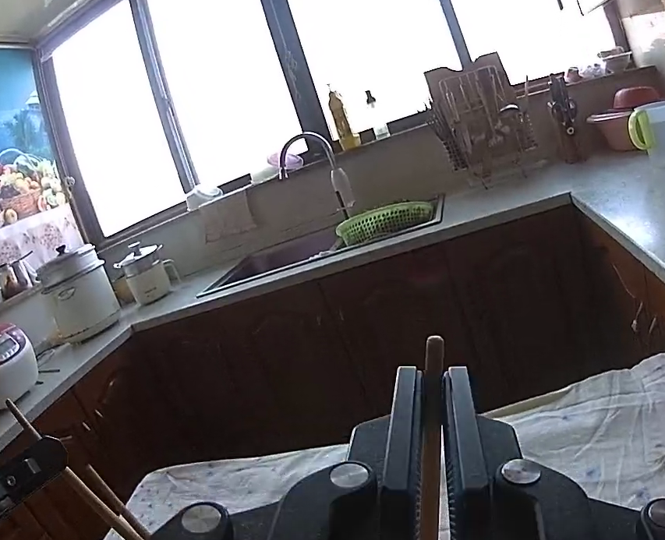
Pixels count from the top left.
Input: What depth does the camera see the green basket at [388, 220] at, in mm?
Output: Approximately 1270 mm.
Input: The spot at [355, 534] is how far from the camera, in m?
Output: I'd estimate 0.072 m.
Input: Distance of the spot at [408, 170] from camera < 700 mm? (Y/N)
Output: N
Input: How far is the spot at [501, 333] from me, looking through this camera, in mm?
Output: Close to 1172 mm.
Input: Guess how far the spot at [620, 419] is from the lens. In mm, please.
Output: Looks like 373 mm.
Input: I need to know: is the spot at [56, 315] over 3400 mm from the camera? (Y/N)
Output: N
